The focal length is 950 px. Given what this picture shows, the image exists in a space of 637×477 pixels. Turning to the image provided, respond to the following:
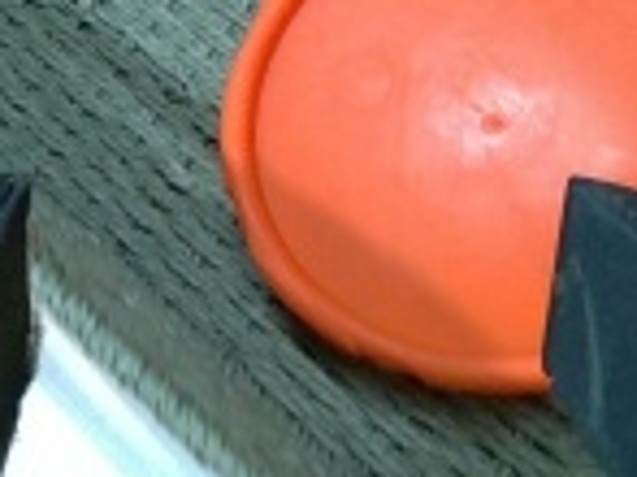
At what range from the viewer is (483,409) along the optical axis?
252mm

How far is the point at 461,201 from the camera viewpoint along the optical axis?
0.825 ft

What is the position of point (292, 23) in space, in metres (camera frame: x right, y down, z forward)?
(-0.008, -0.064, 0.277)

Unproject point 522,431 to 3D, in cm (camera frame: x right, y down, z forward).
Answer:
(5.0, 4.8, 24.8)

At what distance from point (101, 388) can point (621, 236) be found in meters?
0.220

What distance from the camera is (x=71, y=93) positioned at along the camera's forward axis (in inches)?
12.47

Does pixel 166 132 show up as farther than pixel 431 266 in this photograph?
Yes

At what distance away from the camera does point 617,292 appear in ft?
0.308

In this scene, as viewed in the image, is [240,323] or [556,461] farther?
[240,323]

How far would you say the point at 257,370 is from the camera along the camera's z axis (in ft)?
0.887

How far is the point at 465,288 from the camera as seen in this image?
0.245m

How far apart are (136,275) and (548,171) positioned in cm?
12.4

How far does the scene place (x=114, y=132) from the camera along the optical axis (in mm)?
307

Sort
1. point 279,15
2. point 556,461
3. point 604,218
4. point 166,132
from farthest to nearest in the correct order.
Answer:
point 166,132 > point 279,15 > point 556,461 > point 604,218

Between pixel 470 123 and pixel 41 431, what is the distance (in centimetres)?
15.8

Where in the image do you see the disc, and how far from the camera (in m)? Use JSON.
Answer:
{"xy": [496, 84], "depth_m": 0.258}

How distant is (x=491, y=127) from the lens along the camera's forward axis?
25.5 cm

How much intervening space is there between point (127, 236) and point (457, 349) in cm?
11.2
